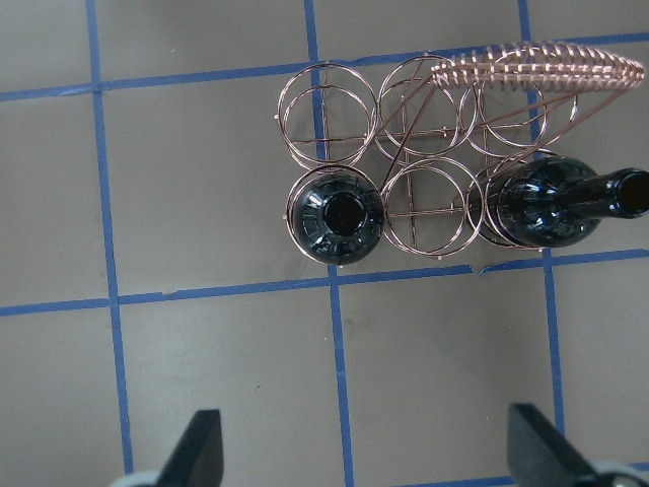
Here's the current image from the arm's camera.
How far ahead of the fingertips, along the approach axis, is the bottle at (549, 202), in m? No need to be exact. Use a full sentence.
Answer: The approach depth from the fingertips to the bottle at (549, 202) is about 0.19 m.
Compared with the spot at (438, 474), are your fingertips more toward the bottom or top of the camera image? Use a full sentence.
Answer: The fingertips are nearer the top of the camera image than the spot at (438, 474).
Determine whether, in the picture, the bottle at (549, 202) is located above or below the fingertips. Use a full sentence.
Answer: The bottle at (549, 202) appears above the fingertips in the picture.
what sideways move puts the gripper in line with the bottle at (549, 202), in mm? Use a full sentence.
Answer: To line the gripper up with the bottle at (549, 202), it needs to move 151 mm to the right.
